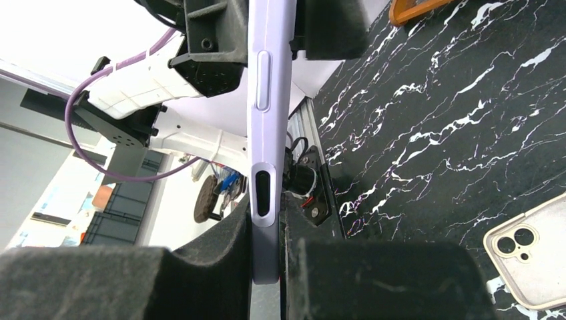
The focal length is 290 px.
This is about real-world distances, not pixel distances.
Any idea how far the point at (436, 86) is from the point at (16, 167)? 3.468 metres
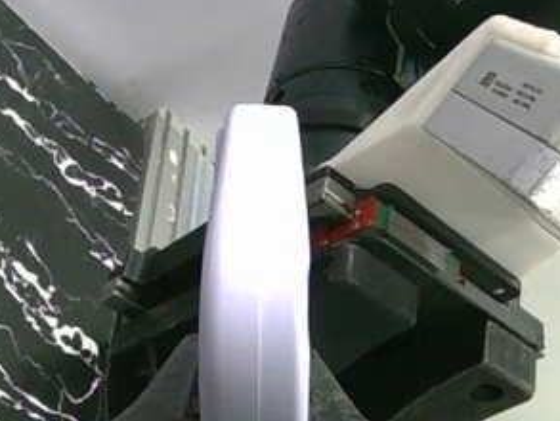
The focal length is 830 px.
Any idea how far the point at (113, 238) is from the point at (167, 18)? 0.222 metres
